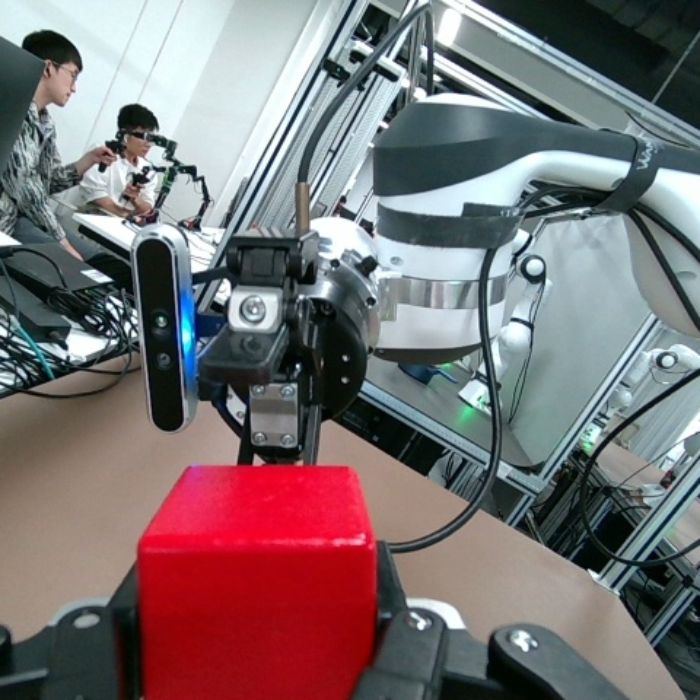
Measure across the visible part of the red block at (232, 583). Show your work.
Physical span ≈ 4.8 cm
Endpoints: (139, 583), (375, 583)
Apparent span = 375 − 139 = 236 px
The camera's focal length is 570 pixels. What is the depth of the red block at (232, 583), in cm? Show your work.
Distance = focal length × physical span / apparent span = 570 × 4.8 / 236 = 11.6 cm
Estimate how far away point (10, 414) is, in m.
0.748
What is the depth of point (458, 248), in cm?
38.3
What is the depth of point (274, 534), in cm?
11.5
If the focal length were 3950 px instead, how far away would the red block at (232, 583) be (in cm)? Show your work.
Distance = focal length × physical span / apparent span = 3950 × 4.8 / 236 = 80.3 cm
